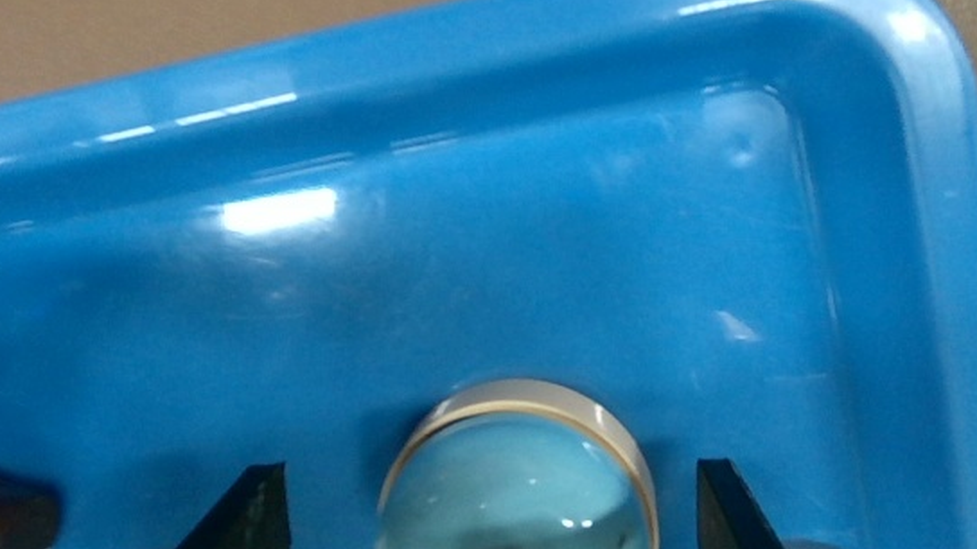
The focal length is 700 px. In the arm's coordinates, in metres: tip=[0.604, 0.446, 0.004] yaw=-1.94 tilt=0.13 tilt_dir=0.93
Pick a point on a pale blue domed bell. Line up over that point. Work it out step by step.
Pale blue domed bell: at (516, 524)
Where the gripper would land: (491, 474)
Error right in the picture ≈ 0.011 m
Error up in the picture ≈ 0.003 m
Picture right, in the arm's axes = (cos(yaw), sin(yaw)) = (cos(-1.94), sin(-1.94)) = (-0.361, -0.933)
Picture up, in the arm's axes = (-sin(yaw), cos(yaw)) = (0.933, -0.361)
Move = error right × picture right + error up × picture up = 0.011 × (-0.361, -0.933) + 0.003 × (0.933, -0.361) = (-0.001, -0.011) m
Target = tip + move = (0.604, 0.446) + (-0.001, -0.011) = (0.603, 0.435) m
Distance to move = √((-0.001)² + (-0.011)²) = 0.011 m
Already lined up (within 0.02 m)? 0.011 < 0.02, so yes
